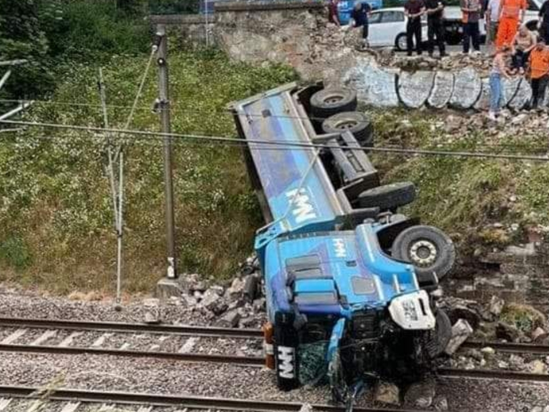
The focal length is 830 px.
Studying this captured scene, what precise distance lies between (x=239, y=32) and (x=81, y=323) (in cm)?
983

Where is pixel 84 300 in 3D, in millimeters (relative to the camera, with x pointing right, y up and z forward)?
(-3155, -1567, 14001)

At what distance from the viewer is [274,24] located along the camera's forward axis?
1950cm

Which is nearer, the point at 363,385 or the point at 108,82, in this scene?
the point at 363,385

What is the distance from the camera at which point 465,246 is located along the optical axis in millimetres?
13756

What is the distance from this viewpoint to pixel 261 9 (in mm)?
19577

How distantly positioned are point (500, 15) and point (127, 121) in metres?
8.28

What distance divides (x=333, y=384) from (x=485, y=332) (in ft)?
12.9

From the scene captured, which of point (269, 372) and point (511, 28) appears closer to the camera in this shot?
point (269, 372)

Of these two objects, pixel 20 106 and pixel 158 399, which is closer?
pixel 158 399

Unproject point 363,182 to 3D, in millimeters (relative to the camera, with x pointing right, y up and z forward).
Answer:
(1175, 314, 10953)

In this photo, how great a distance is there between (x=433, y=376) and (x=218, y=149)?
314 inches

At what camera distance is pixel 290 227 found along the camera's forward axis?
10485mm

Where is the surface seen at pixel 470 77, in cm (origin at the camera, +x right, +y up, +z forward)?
(413, 271, 1738)

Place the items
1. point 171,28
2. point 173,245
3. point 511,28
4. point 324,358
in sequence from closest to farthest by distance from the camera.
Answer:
point 324,358 < point 173,245 < point 511,28 < point 171,28

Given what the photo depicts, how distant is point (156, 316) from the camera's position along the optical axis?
42.0 ft

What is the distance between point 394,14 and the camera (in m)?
23.8

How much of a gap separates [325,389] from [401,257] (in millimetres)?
1945

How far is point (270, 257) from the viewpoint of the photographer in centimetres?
1018

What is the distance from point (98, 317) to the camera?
13.0 m

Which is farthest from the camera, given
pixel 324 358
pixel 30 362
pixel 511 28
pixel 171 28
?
pixel 171 28

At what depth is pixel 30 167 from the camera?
16.9 m

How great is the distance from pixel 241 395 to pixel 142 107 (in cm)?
971
